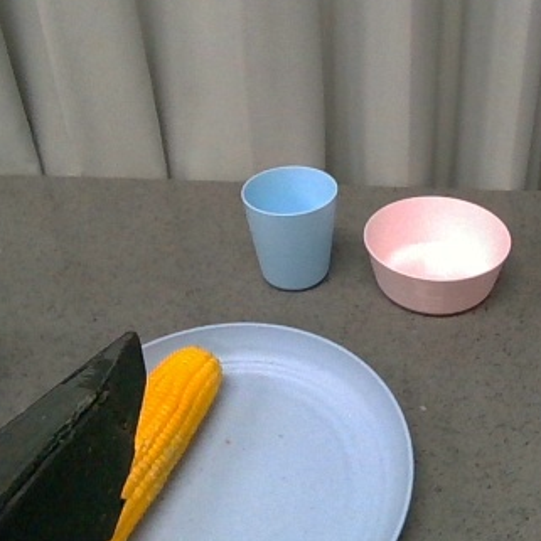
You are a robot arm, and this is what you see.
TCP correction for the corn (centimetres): left by 11.2; down by 23.8
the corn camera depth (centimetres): 41.6
